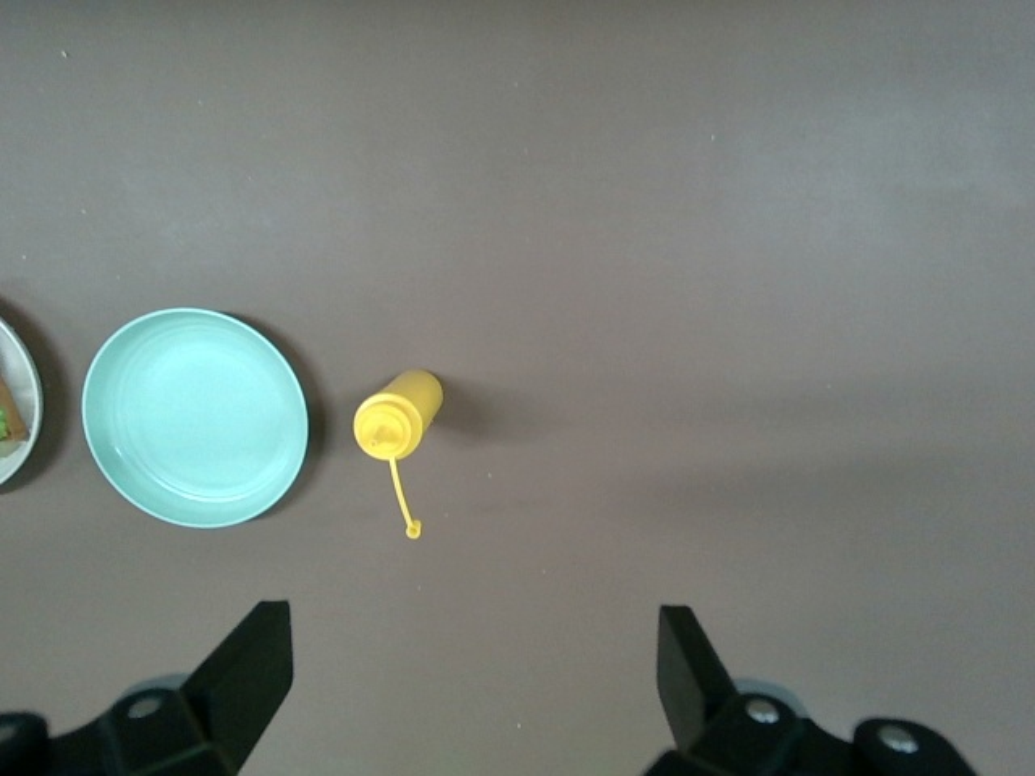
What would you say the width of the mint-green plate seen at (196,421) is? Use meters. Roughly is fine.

Approx. 0.20m.

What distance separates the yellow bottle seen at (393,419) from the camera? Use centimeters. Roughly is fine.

Approx. 42cm.

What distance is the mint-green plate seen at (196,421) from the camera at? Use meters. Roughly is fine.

Approx. 0.57m.

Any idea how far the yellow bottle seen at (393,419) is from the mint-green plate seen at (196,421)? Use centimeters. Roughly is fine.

Approx. 26cm.

